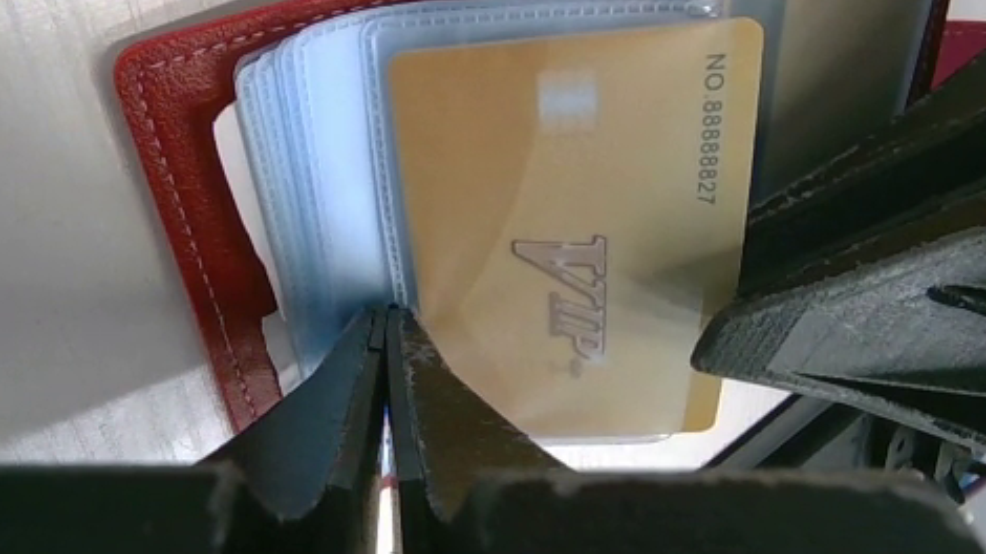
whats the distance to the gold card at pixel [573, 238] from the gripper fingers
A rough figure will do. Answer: Around 0.04 meters
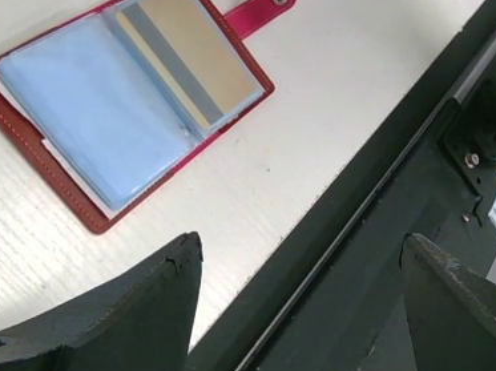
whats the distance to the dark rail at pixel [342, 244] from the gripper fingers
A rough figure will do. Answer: Around 0.23 meters
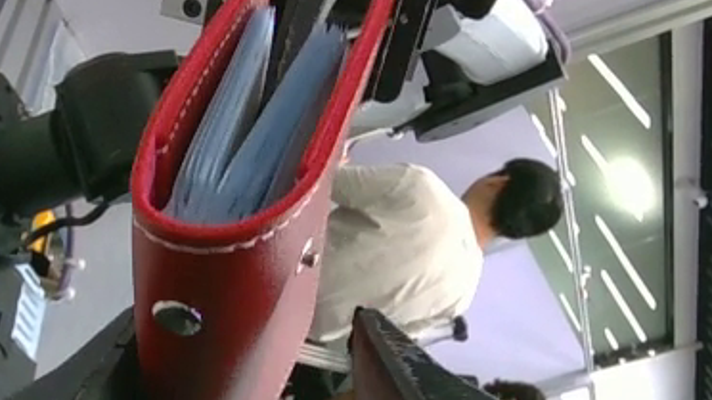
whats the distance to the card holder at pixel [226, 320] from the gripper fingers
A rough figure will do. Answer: Around 0.04 meters
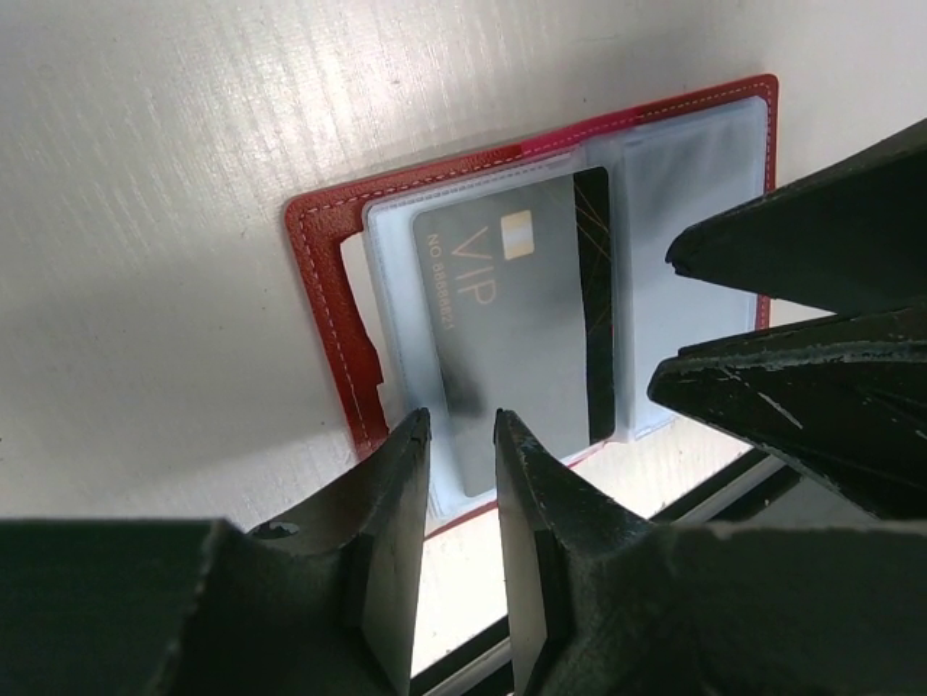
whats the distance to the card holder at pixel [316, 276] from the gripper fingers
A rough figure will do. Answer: Around 0.05 meters
